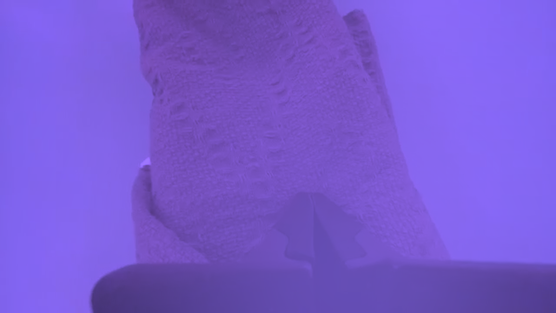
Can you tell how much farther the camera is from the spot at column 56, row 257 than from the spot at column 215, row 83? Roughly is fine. About 4 cm
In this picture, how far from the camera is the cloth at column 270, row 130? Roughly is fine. About 11 cm
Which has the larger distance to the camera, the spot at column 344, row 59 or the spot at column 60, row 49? The spot at column 60, row 49
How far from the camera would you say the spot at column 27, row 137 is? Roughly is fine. About 20 cm
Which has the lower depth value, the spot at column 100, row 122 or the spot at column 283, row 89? The spot at column 283, row 89
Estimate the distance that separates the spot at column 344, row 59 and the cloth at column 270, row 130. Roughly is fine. About 4 cm
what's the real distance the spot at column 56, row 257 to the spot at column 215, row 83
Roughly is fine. About 14 cm
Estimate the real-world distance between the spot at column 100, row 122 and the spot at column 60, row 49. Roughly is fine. About 9 cm
